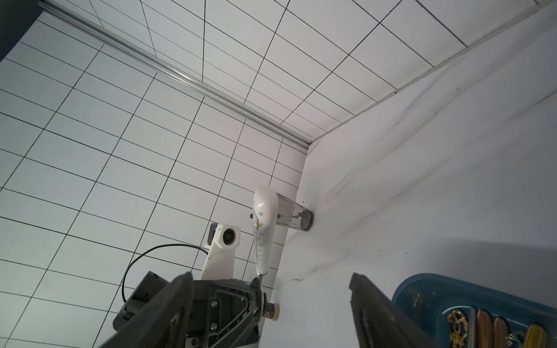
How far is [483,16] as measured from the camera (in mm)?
300

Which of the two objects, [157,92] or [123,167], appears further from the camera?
[157,92]

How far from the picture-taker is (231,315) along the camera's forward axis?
22.5 centimetres

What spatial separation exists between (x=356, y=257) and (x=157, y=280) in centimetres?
35.0

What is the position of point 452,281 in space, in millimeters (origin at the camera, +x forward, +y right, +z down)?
(189, 177, 97)

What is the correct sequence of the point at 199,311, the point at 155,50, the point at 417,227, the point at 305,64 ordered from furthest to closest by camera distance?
1. the point at 155,50
2. the point at 305,64
3. the point at 417,227
4. the point at 199,311

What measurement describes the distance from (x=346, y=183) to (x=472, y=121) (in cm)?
24.9

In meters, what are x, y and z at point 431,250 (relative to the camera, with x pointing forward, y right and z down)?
(0.270, 0.224, 0.099)

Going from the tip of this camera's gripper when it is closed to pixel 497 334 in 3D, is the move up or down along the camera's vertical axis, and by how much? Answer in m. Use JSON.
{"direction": "down", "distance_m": 0.095}

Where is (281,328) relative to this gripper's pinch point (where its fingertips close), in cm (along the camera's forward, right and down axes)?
(42.4, 2.9, 33.4)

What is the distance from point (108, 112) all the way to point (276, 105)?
525 mm

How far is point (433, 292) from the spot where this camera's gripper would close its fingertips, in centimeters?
23.1

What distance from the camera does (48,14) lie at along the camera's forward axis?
0.586m

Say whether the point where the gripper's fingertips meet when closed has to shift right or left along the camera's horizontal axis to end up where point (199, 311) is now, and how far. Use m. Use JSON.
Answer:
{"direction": "left", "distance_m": 0.078}

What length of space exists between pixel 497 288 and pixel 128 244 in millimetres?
741

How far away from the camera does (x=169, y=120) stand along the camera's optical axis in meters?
0.657

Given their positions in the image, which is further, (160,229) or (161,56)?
(161,56)

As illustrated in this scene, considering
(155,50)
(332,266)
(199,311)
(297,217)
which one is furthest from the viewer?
(155,50)

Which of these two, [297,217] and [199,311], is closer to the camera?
[199,311]

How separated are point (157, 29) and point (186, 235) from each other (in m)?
0.566

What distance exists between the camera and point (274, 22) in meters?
0.415

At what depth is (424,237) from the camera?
28.4 centimetres

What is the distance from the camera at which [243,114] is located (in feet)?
2.466

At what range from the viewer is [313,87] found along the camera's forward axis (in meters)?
0.544

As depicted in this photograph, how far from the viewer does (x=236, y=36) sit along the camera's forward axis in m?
0.475

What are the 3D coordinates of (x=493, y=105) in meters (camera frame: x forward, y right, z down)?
(0.264, 0.303, -0.086)

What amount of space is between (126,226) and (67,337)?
0.266 meters
